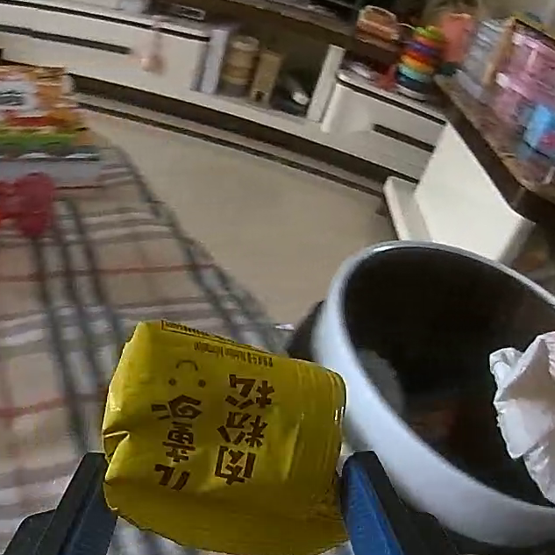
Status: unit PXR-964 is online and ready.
Question: Who's farther from the camera here, the yellow snack packet @ [224, 437] or the round white trash bin @ [365, 429]?
Answer: The round white trash bin.

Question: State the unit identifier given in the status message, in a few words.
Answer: PXR-964

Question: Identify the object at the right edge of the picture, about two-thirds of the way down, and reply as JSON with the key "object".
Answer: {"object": "crumpled white tissue or paper"}

Question: For a 2 centimetres opening, is the yellow snack packet @ [224, 437] narrow enough? True or false?
Answer: False.

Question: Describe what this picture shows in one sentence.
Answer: A gripper holds a crumpled yellow packet with Chinese writing beside an open white trash bin, with a plaid cloth on the left and white cabinets in the background.

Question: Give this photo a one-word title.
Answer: Cleanup

